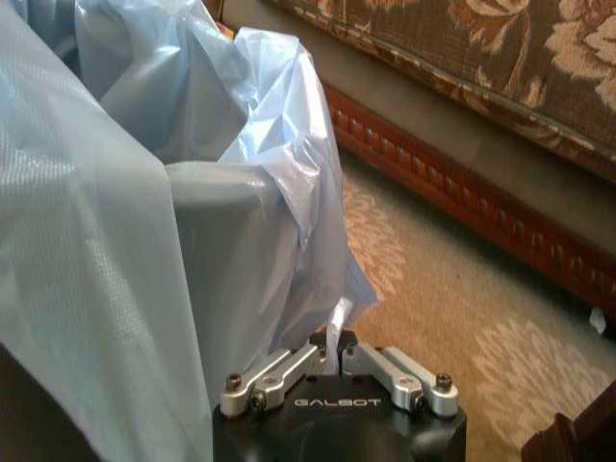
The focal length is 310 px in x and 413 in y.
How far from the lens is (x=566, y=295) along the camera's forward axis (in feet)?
2.606

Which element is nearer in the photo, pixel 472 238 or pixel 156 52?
pixel 156 52

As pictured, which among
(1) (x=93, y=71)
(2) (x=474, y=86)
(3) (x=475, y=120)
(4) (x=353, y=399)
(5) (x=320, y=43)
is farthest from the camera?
(5) (x=320, y=43)

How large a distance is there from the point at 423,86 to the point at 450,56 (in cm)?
11.4

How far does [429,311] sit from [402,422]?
1.640 feet

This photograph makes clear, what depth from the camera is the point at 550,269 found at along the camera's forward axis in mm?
656

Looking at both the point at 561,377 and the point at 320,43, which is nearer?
the point at 561,377

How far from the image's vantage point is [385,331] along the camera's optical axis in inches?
20.14

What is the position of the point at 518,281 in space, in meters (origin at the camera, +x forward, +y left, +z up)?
(0.765, -0.511, -0.083)

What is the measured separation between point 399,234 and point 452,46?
0.314m

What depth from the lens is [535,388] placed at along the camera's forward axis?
0.532 meters

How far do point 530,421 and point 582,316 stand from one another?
426 mm

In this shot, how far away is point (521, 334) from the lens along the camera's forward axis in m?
0.625

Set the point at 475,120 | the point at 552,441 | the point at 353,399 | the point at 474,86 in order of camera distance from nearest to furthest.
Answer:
the point at 353,399 → the point at 552,441 → the point at 474,86 → the point at 475,120

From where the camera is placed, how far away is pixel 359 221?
713 millimetres

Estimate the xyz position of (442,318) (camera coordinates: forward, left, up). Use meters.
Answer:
(0.580, -0.245, -0.114)

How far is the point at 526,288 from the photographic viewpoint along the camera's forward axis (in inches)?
29.67

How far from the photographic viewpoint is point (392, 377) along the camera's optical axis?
0.134m

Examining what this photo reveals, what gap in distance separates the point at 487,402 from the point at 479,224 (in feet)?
1.017

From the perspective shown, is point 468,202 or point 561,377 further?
point 468,202

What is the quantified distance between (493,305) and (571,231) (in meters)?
0.189

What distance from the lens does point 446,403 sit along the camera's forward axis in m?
0.123

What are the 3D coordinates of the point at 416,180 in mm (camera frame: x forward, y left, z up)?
(710, -240, 95)
